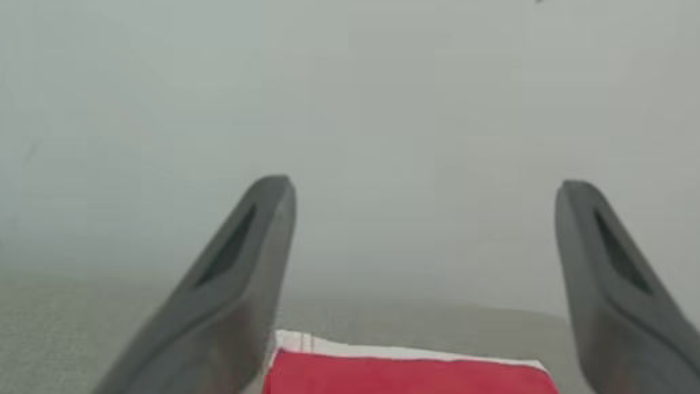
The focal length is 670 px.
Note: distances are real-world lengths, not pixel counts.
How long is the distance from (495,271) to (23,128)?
43.0 cm

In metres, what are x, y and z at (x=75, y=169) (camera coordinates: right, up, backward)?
(-0.229, 0.025, -0.585)

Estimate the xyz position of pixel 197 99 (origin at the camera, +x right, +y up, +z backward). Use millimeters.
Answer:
(-125, 81, -558)

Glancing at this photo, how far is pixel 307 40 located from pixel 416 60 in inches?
3.54

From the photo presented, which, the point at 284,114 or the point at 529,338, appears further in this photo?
the point at 284,114

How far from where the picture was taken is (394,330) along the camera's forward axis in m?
0.428

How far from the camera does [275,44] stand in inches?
21.18

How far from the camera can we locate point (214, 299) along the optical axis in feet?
0.282

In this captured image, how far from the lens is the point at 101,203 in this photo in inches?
23.68

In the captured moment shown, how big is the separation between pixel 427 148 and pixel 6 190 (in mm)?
354

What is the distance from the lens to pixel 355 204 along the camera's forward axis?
0.609 m

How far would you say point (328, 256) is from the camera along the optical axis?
2.080 ft

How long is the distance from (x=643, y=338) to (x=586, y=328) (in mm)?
10

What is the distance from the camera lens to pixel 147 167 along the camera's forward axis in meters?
0.586

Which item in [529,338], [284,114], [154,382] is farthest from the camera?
[284,114]

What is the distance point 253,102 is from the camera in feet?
1.840

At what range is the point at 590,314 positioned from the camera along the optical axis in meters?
0.086

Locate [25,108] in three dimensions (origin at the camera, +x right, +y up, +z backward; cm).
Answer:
(-25.8, 7.3, -55.8)

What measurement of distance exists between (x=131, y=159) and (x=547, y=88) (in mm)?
358

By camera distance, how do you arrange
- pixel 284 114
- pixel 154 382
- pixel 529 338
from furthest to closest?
pixel 284 114 → pixel 529 338 → pixel 154 382

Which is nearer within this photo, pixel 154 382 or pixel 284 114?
pixel 154 382

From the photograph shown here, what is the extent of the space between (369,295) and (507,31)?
28.4 centimetres
